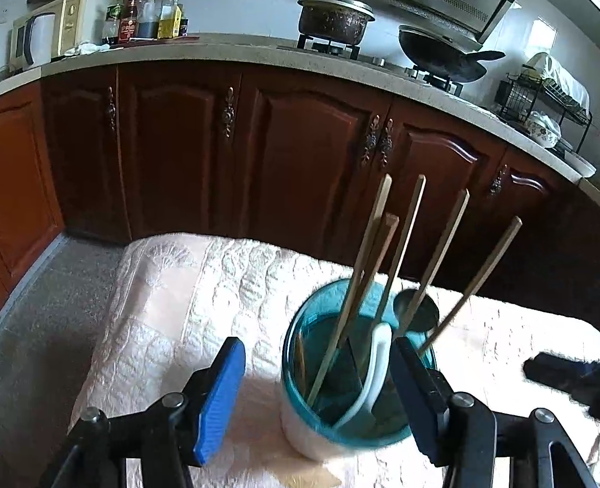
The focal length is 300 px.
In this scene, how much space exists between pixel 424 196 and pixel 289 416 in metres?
0.831

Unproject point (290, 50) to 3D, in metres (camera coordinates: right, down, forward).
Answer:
(-0.032, -0.510, 0.653)

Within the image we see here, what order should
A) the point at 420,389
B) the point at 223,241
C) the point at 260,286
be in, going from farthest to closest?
1. the point at 223,241
2. the point at 260,286
3. the point at 420,389

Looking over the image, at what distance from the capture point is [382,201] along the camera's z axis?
0.696ft

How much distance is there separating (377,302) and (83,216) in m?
1.250

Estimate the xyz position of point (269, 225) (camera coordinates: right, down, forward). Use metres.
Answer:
(-0.102, -0.061, 0.984)

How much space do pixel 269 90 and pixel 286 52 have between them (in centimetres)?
11.8

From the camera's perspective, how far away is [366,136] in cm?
77.1

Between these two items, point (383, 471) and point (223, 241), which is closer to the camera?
point (383, 471)

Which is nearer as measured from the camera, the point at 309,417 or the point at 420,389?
the point at 420,389

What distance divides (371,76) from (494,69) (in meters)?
0.902

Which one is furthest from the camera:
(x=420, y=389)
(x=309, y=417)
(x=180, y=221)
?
(x=180, y=221)

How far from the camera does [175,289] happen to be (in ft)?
1.030

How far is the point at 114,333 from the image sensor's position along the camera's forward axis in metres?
0.280

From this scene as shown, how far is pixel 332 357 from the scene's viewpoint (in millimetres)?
227

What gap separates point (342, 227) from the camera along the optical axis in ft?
3.167

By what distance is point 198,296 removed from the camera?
316 millimetres

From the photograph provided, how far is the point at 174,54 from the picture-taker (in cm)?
63.0

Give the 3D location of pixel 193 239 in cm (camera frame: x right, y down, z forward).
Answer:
(-13.7, -0.7, 36.1)

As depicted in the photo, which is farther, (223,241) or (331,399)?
(223,241)

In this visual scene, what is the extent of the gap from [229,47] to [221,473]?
2.748 feet

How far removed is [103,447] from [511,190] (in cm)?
109.9

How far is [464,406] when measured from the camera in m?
0.064
